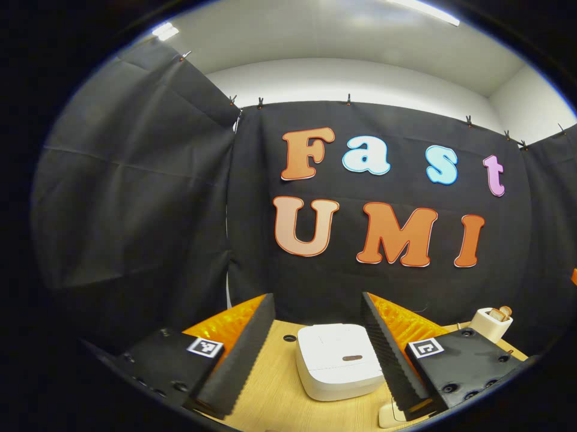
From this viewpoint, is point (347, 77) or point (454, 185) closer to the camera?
point (454, 185)

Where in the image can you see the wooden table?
(274, 390)

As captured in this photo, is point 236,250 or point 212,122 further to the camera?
point 236,250

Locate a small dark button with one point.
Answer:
[351,358]

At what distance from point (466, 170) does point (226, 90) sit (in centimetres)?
162.5

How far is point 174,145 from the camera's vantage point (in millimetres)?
636

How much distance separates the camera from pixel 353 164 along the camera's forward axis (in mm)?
838

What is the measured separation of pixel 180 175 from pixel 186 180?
45 millimetres

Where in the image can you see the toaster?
(491,321)

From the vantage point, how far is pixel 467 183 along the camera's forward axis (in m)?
0.627

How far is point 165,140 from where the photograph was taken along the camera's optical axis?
0.582 metres

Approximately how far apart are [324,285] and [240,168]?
832 mm

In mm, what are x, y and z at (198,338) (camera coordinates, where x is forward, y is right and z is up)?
(72, -50, -70)

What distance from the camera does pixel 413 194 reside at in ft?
2.382

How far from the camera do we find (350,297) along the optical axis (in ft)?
2.595

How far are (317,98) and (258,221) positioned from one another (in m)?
0.900

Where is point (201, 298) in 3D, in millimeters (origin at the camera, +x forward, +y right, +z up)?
(809, -448, -457)

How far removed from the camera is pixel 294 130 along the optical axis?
956mm

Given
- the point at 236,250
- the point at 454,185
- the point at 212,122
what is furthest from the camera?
the point at 236,250

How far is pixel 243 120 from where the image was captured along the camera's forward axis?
42.01 inches
